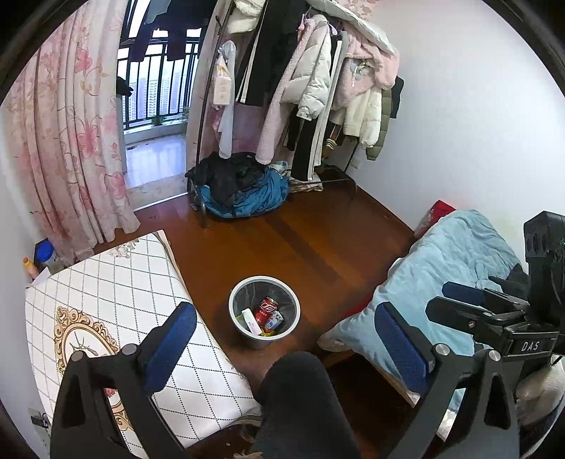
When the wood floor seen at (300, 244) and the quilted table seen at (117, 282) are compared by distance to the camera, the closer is the quilted table.
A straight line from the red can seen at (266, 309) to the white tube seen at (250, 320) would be 3.2 in long.
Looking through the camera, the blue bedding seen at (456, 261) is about 27.7 in away.
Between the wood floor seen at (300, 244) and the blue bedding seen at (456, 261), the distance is 34.7 in.
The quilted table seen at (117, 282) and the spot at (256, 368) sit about 24.4 in from each other.
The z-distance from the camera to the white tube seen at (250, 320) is 28.5 in.
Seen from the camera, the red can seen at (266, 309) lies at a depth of 30.7 in.
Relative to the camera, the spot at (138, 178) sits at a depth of 55.0 in.
